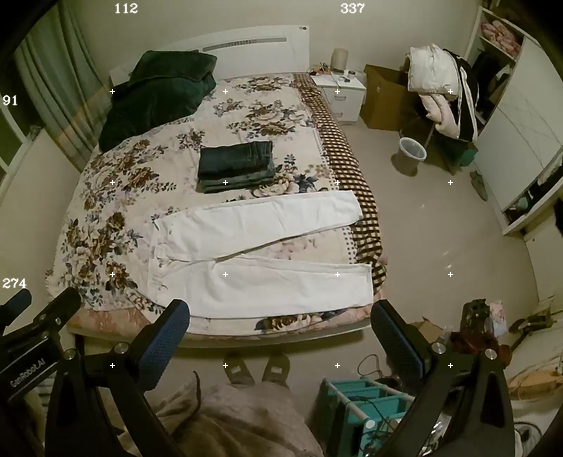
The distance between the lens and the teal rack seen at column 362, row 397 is 27.8 in.
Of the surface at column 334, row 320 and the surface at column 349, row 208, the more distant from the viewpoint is the surface at column 349, row 208.
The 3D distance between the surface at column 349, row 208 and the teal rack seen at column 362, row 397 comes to 32.9 in.
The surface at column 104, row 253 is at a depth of 30.4 in.
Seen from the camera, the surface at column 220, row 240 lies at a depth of 31.0 in.
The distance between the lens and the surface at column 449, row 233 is 52.4 in.
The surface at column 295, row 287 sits 28.8 in from the camera.
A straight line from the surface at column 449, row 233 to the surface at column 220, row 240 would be 66.1 in long.
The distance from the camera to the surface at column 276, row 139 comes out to 40.4 in.
